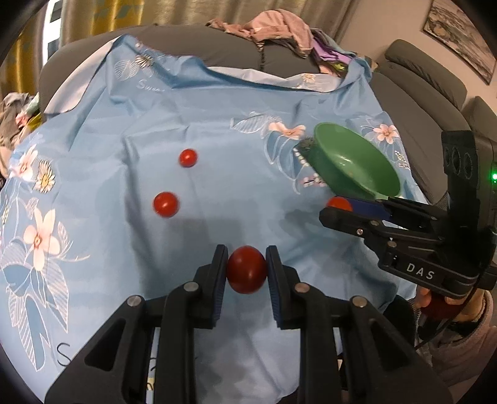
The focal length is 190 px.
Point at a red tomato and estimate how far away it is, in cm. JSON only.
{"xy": [246, 274], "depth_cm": 10.3}
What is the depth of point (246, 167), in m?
0.31
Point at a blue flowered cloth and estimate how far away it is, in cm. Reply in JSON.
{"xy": [217, 118], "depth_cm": 33.6}
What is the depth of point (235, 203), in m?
0.26
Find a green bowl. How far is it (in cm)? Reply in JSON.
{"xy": [357, 167], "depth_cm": 39.0}
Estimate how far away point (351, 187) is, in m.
0.25
